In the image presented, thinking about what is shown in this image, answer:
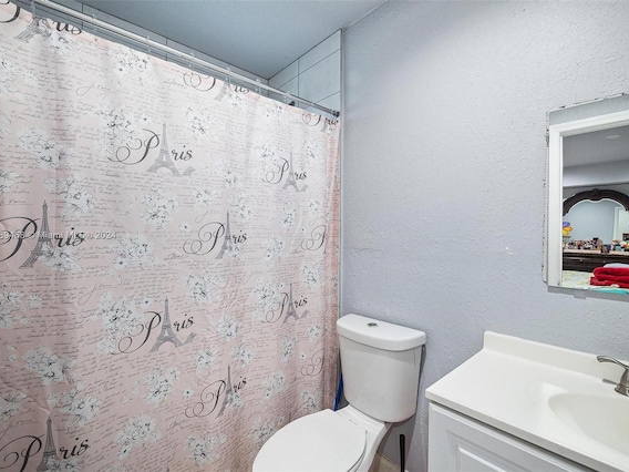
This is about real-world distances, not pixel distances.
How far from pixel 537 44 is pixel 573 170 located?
44 cm

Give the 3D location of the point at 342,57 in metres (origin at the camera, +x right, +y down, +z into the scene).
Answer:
(0.16, -0.99, 1.63)

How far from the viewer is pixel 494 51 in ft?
3.46

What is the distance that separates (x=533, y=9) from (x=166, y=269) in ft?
5.16

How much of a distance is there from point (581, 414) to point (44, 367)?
1.53 meters

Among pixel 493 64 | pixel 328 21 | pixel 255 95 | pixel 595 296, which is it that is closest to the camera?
pixel 595 296

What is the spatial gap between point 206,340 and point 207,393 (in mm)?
216

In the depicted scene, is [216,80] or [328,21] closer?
[216,80]

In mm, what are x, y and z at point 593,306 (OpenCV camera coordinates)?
(852, 215, 853)

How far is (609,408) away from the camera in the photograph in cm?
74

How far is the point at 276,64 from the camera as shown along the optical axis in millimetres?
2030

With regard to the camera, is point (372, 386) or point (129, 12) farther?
point (129, 12)

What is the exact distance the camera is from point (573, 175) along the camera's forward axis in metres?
0.91

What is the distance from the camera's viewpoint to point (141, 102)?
1.04 meters

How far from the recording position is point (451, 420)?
735 millimetres

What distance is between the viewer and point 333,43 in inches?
65.6

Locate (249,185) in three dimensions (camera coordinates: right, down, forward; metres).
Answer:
(-0.28, -0.22, 1.31)

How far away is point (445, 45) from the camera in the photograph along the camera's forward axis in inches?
47.1

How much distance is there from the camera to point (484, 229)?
108 centimetres

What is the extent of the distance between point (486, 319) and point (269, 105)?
4.22ft

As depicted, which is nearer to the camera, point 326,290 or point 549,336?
point 549,336

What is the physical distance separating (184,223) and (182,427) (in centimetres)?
78

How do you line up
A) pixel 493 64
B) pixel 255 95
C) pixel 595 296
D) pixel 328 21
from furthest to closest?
pixel 328 21
pixel 255 95
pixel 493 64
pixel 595 296
